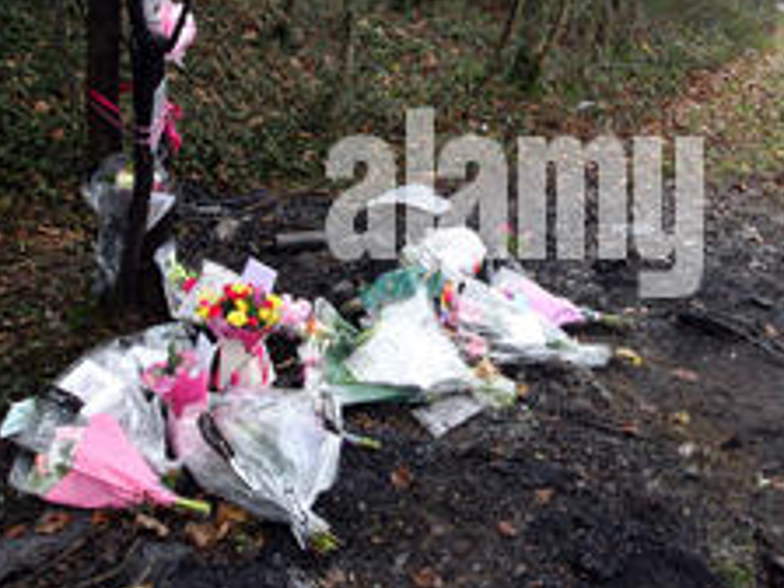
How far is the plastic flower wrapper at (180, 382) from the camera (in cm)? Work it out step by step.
Opposite edges: (146, 386), (214, 348)
True size ≈ 30.9 cm
Apparent size = √((214 - 146)² + (386 - 348)²) = 78 px
Focal length ≈ 870 px
Depth = focal length · true size / apparent size = 870 · 30.9 / 78 = 344.7 cm
